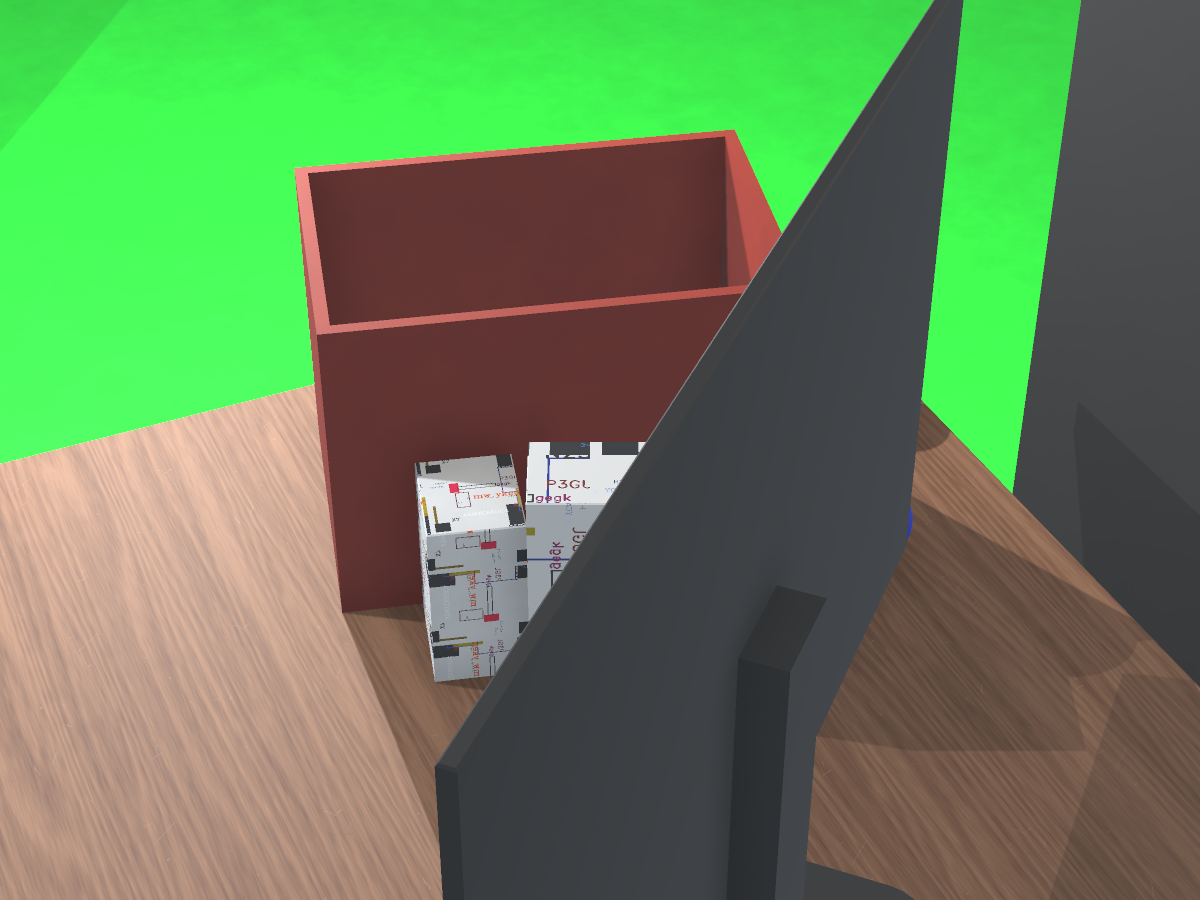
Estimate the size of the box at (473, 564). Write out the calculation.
Real span ~ 13.9 cm
Opposite edges: (467, 458), (481, 676)
Span in the image = sqrt((481 - 467)**2 + (676 - 458)**2) = 218 px
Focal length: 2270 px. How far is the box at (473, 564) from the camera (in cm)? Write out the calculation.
Distance from the camera = focal length * real span / span in the image = 2270 * 13.9 / 218 = 144.7 cm
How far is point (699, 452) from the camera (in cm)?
89.6
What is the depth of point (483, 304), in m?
1.588
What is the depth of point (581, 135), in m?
3.254
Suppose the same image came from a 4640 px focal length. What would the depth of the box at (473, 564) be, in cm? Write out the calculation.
Distance from the camera = focal length * real span / span in the image = 4640 * 13.9 / 218 = 295.9 cm
